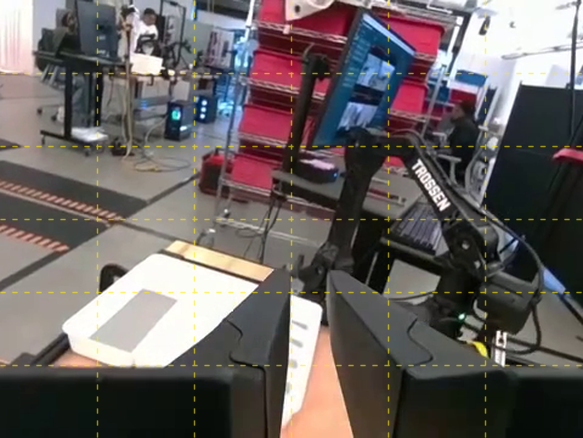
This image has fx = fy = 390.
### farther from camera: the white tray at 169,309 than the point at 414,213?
no

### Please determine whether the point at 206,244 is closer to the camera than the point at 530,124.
yes

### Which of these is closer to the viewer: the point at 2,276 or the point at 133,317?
the point at 133,317

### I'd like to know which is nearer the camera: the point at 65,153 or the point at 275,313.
the point at 275,313

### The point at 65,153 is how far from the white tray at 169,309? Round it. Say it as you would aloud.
three hundred ninety-one centimetres

